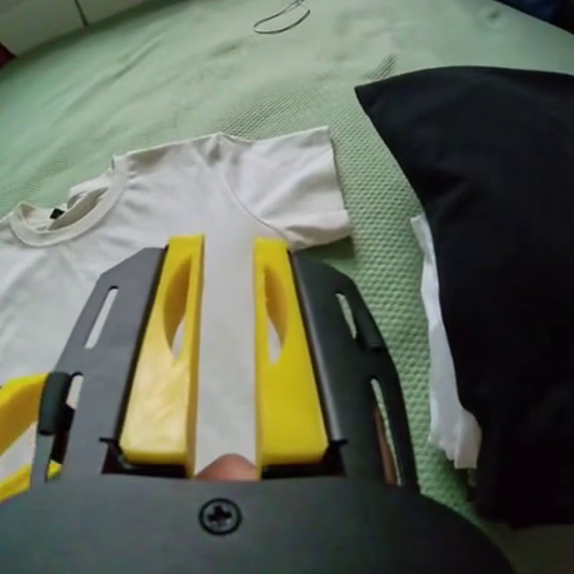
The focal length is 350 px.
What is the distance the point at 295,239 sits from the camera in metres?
0.35

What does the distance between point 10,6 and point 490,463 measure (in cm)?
186.2

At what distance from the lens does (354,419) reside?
0.07 meters

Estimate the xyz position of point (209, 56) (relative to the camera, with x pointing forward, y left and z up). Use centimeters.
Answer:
(66.4, 16.2, 51.4)

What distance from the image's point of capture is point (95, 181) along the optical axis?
1.481 feet

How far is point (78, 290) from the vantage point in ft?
1.24

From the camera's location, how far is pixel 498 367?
0.19 metres

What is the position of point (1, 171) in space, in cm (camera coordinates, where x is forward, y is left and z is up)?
(54.1, 58.7, 23.0)

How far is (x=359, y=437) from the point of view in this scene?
67 millimetres

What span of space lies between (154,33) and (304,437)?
3.804ft

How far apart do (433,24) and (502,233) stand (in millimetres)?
719

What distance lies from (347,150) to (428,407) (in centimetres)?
31.5

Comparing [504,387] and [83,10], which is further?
[83,10]

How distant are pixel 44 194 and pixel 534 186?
2.104ft

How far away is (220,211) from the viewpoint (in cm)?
40.5

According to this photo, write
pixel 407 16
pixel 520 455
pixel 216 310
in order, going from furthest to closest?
pixel 407 16, pixel 216 310, pixel 520 455

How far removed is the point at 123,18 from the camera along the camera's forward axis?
992mm

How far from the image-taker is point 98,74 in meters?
0.72

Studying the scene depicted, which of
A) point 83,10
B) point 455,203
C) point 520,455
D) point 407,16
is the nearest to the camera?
point 520,455

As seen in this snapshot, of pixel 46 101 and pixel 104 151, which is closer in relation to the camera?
pixel 104 151

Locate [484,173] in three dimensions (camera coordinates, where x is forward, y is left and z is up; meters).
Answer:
(0.234, -0.151, 0.081)

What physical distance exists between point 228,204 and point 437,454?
0.34 m

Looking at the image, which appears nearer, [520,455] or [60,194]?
[520,455]
